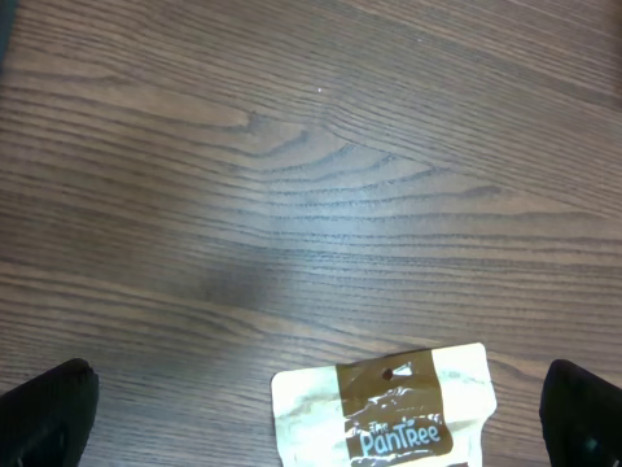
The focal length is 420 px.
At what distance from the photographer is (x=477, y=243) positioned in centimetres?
30.4

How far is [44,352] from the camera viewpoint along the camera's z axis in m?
0.248

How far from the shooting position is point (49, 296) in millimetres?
248

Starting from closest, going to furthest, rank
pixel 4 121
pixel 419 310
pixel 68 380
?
pixel 68 380 → pixel 4 121 → pixel 419 310

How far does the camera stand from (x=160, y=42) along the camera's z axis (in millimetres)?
259

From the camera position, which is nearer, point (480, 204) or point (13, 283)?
point (13, 283)

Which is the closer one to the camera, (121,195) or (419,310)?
(121,195)

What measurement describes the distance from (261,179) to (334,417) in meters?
0.163

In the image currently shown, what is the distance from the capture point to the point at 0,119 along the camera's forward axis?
24.2 cm

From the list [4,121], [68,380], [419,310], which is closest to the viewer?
[68,380]

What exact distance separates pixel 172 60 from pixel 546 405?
263 millimetres

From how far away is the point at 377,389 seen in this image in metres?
0.285

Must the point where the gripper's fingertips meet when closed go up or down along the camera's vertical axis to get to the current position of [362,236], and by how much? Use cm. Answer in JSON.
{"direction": "up", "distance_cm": 3.2}

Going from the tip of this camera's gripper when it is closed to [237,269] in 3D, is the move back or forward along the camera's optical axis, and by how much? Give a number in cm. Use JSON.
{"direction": "forward", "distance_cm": 17.5}

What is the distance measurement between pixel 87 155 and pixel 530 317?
0.325m

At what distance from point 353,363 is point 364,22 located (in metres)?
0.232

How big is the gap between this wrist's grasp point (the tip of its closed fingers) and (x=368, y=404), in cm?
20.9

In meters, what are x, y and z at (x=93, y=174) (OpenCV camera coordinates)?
(-0.130, -0.035, 0.252)

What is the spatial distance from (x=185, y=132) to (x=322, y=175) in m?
0.091

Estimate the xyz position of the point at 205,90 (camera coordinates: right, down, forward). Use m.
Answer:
(-0.066, -0.090, 0.265)

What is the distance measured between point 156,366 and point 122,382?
22 mm

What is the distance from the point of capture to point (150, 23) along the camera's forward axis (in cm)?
25.8

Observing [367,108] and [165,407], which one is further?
[367,108]

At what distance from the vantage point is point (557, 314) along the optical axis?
0.319m

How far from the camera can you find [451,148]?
0.299 metres

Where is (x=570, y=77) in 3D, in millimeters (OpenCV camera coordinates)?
(199, -119, 318)

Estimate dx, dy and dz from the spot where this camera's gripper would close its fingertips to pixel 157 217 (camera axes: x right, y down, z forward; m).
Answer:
(-0.094, -0.044, 0.165)
